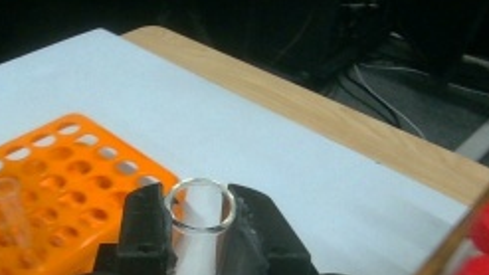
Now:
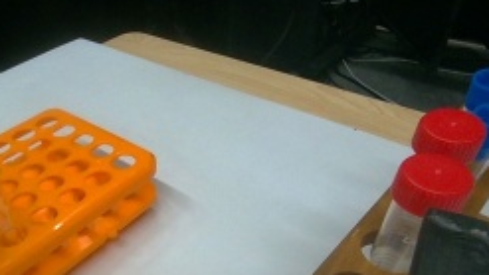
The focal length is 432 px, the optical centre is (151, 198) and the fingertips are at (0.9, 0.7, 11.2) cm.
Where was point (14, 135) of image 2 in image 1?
[33, 139]
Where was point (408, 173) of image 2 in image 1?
out of view
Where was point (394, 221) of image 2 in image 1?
out of view
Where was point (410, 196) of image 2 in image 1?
out of view
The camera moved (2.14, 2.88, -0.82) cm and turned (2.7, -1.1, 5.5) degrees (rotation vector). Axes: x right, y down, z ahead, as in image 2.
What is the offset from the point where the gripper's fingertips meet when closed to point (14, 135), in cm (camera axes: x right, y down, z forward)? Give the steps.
In image 1: (33, 139)
Lens distortion: small
Without the rotation = (33, 139) rotated by (-2.7, 1.1, -5.5) degrees = (38, 171)
Disparity in y = 171 - 135 = 36 px
Pixels from centre = 171 - 198 = -27 px
Depth = (focal length × move down - pixels from centre × move ahead) / disparity = (432 × 2.88 - (-27) × (-0.82)) / 36 = (1244.16 - 22.14) / 36 = 1222.02 / 36 = 33.9 cm
Right of the camera = (x - centre x) × depth / focal length = (14 - 151) × 33.9 / 432 = -10.8 cm
Down from the camera = (y - centre y) × depth / focal length = (135 - 198) × 33.9 / 432 = -4.9 cm
Offset = (right, down, depth) - fingertips = (-10.8, -4.9, 33.9) - (0.9, 0.7, 11.2) = (-11.7, -5.6, 22.7) cm
Between the fingers? no
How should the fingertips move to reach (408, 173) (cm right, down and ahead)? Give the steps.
In image 1: out of view, so can't triangulate
Depth ≈ 13.6 cm
Right of the camera = (x - centre x) × depth / focal length = (408 - 151) × 13.6 / 432 = 8.1 cm
Down from the camera = (y - centre y) × depth / focal length = (173 - 198) × 13.6 / 432 = -0.8 cm
Offset = (right, down, depth) - fingertips = (8.1, -0.8, 13.6) - (0.9, 0.7, 11.2) = (7.2, -1.5, 2.4) cm
Between the fingers? no
